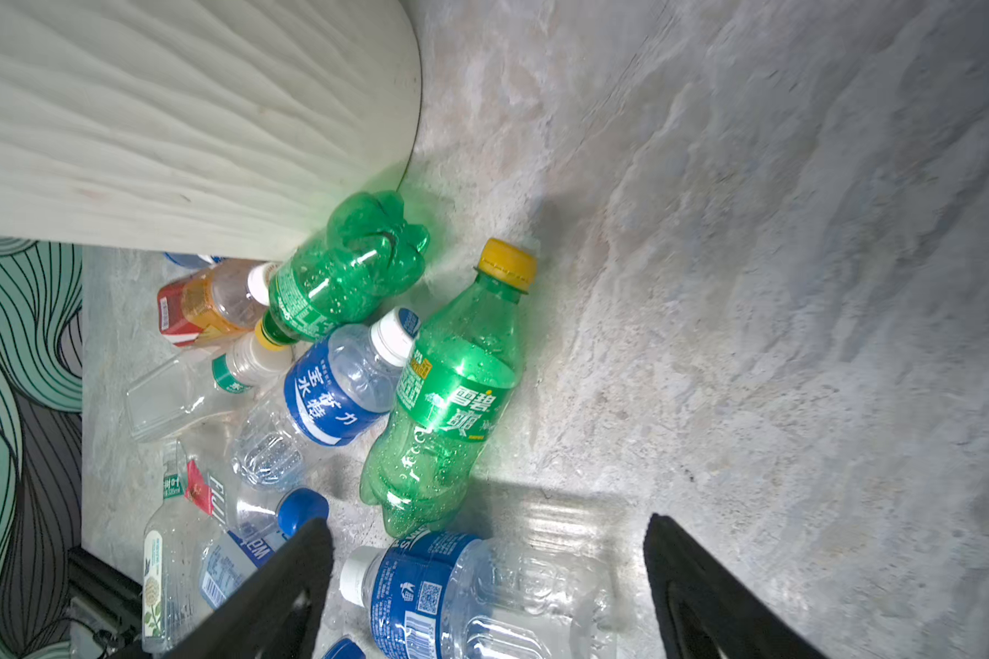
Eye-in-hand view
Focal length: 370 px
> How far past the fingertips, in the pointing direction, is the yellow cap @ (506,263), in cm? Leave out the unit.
11.7
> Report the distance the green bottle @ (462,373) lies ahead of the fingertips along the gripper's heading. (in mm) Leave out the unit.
90
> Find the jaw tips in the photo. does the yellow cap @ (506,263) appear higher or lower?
higher
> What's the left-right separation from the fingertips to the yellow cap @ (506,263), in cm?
right: 1.2
